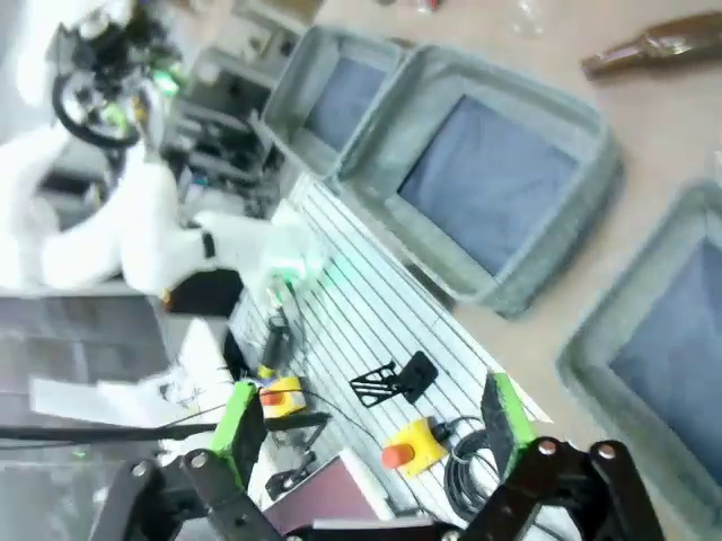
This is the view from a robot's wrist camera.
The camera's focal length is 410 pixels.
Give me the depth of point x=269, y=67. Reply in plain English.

Approximately 215.4 centimeters.

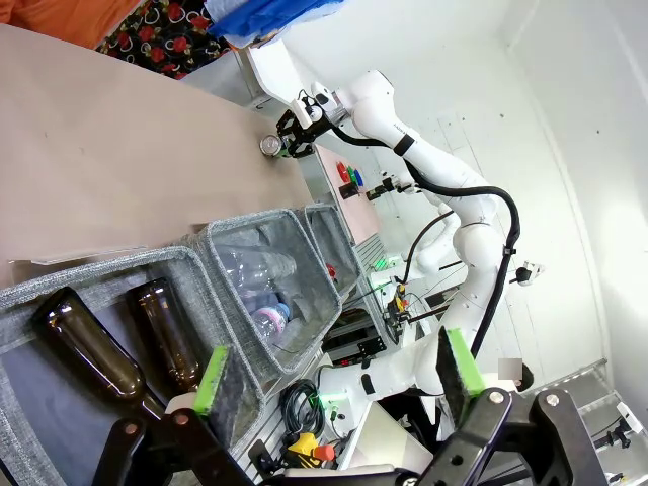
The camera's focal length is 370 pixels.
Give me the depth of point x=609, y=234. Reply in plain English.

Approximately 239.6 centimeters.

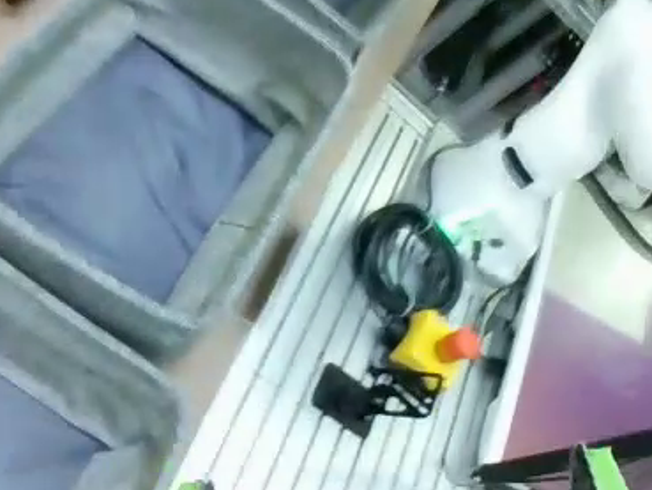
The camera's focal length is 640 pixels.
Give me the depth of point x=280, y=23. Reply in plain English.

Approximately 52.8 centimeters.

